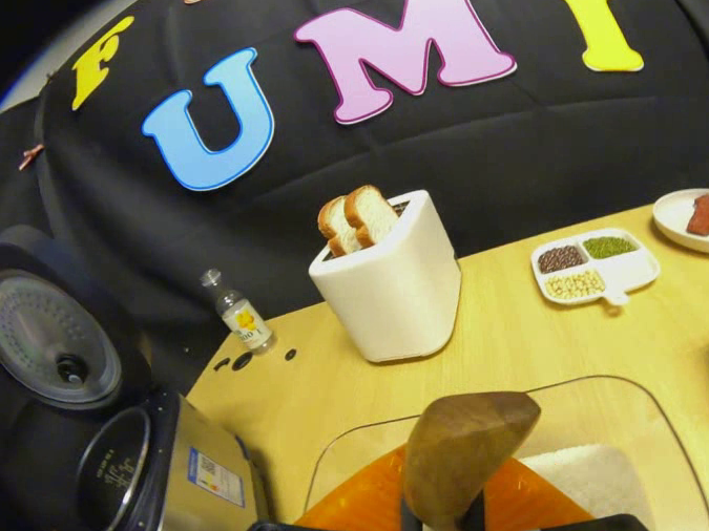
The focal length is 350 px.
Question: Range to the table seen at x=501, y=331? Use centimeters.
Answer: 37.7 centimeters.

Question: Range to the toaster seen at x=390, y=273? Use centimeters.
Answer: 34.9 centimeters.

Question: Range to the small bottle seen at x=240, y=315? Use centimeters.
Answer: 61.8 centimeters.

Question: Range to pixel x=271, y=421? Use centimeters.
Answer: 44.8 centimeters.

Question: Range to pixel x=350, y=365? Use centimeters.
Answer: 47.6 centimeters.

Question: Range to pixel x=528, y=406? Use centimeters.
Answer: 7.7 centimeters.

